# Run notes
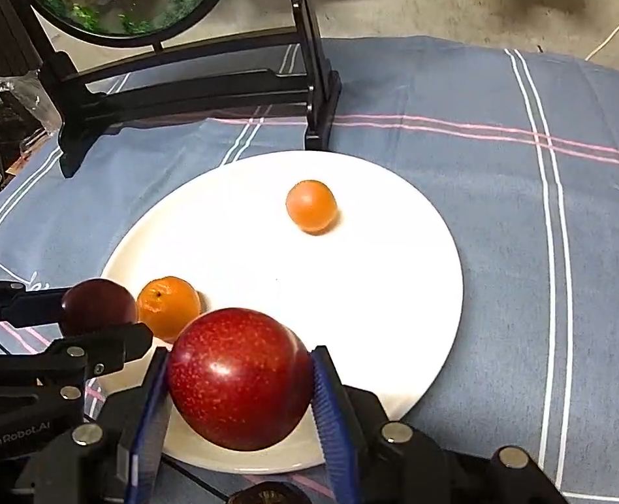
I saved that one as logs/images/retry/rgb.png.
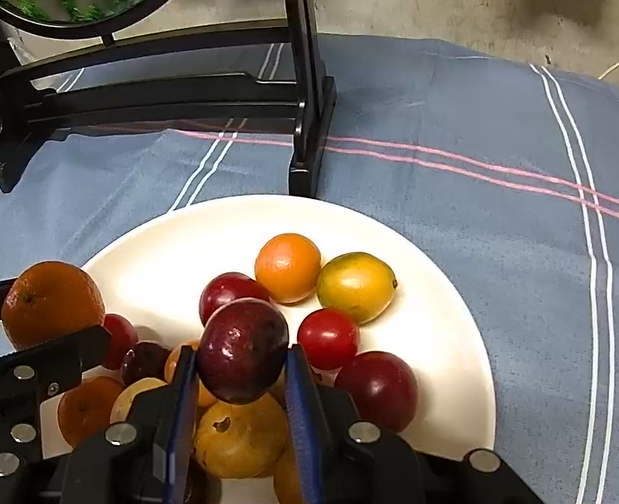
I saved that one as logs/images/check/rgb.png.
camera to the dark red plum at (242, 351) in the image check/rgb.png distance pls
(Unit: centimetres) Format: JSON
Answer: {"value_cm": 10.5}
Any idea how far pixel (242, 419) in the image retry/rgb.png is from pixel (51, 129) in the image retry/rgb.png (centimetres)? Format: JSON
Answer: {"value_cm": 121.8}
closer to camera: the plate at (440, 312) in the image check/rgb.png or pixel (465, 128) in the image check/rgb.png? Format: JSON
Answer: {"value": "plate at (440, 312) in the image check/rgb.png"}
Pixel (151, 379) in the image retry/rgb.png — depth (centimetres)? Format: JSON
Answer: {"value_cm": 9.5}
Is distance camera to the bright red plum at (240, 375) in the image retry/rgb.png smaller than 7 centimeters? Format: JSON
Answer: {"value": false}
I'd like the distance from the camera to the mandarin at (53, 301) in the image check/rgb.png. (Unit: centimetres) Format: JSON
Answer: {"value_cm": 12.8}
